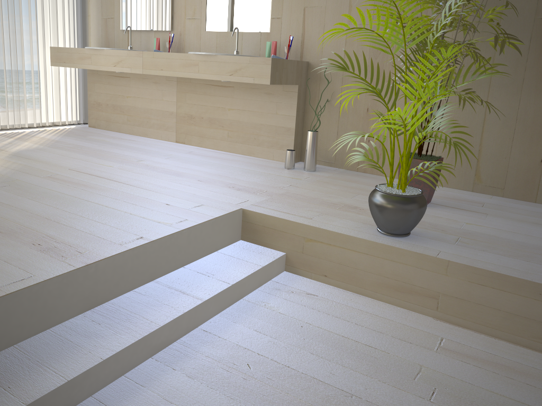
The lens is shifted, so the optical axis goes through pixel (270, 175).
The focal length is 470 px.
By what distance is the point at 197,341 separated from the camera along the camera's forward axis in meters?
1.67

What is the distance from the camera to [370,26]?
1907 millimetres

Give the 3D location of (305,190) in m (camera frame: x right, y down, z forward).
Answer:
(0.21, 0.09, 2.82)

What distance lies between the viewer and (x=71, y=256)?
1.68 metres

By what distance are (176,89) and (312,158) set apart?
1502 mm

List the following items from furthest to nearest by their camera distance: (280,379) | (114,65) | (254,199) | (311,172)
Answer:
(114,65) → (311,172) → (254,199) → (280,379)

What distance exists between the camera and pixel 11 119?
4.21 metres

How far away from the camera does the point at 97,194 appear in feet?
8.06

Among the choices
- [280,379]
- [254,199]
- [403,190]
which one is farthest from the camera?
[254,199]

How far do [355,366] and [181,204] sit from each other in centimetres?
119

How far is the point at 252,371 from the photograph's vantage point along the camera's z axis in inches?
60.1

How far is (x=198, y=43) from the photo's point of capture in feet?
13.4

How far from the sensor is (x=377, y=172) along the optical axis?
11.1 feet

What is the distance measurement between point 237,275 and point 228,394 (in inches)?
25.0

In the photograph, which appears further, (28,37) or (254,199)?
(28,37)

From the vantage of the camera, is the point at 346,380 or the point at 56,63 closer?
the point at 346,380

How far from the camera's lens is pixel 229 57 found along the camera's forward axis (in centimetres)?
328

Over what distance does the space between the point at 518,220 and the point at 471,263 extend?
0.84 m

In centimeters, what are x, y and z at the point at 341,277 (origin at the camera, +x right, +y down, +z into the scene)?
(32, 47, 214)

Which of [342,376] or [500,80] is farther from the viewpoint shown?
[500,80]

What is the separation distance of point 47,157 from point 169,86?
1277 mm

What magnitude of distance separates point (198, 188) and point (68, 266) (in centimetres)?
116

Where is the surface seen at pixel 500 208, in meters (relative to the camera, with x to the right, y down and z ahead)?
(1.33, 0.19, 2.72)
